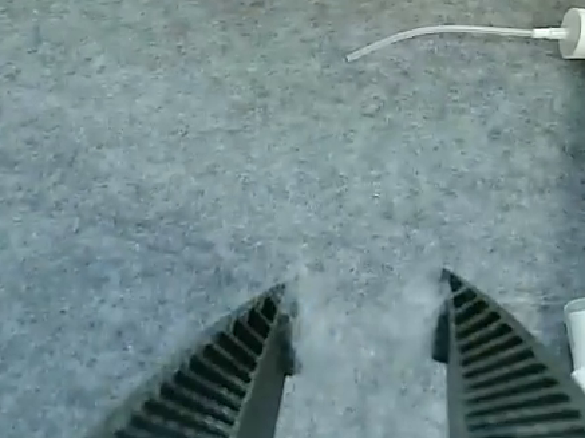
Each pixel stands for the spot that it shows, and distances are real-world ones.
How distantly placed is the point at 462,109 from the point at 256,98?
0.309 ft

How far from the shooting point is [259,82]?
0.283 meters

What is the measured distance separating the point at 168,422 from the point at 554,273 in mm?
181

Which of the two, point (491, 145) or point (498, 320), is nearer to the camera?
point (498, 320)

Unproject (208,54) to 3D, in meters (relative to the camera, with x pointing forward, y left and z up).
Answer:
(0.293, 0.041, 0.079)

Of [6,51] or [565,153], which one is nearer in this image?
[565,153]

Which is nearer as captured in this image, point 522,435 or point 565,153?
point 522,435

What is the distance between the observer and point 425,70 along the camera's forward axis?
28.4cm

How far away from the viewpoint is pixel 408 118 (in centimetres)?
26.9

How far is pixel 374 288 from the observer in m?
0.228

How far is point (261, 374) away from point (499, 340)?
43 millimetres

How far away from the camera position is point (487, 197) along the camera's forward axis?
0.809 ft

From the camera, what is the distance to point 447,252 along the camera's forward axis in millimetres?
234

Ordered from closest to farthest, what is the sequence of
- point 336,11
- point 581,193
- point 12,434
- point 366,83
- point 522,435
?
point 522,435 → point 12,434 → point 581,193 → point 366,83 → point 336,11

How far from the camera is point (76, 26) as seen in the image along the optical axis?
30.5 cm

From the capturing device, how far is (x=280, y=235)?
0.790 feet

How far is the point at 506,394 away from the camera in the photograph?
93mm

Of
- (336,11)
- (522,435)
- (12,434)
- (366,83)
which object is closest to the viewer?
(522,435)

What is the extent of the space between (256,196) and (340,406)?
0.091m

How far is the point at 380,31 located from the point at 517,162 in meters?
0.097

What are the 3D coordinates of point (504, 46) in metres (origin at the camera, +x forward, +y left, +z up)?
(0.290, -0.103, 0.085)

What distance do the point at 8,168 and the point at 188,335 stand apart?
0.364 ft

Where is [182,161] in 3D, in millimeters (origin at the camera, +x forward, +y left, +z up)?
(261, 47, 25)
